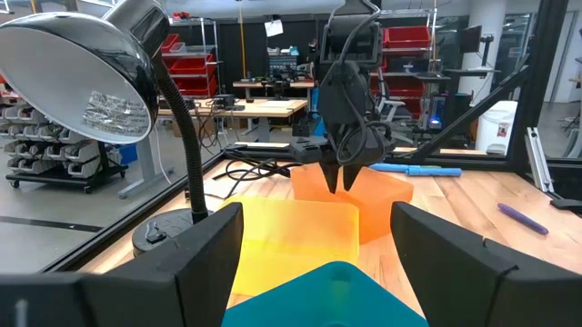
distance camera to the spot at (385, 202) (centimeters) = 41.7
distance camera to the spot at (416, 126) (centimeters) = 367.3
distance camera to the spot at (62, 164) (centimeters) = 283.8
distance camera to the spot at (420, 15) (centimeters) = 446.9
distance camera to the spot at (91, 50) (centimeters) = 22.5
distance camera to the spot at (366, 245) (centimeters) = 42.3
